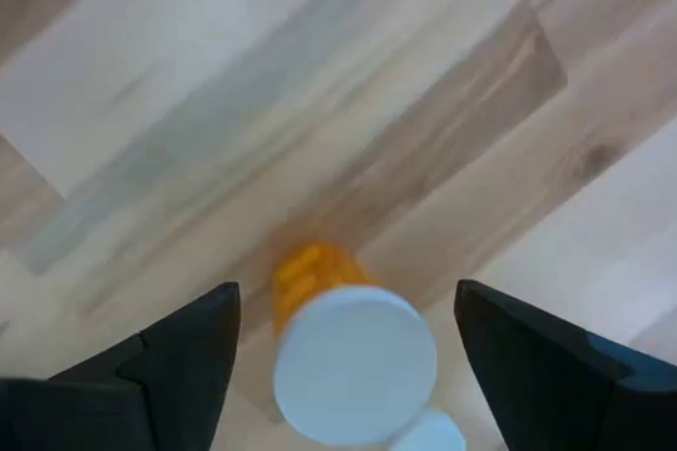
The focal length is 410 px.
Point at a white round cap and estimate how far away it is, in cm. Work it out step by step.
Pixel: (355, 358)
Edges: (276, 365), (435, 365)
Span in pixels = 435 - 276 = 159 px
Actual span: about 4.5 cm
Distance from the camera = focal length * actual span / span in pixels = 410 * 4.5 / 159 = 11.6 cm
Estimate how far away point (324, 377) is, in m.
0.110
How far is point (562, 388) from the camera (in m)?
0.067
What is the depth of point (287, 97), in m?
0.147
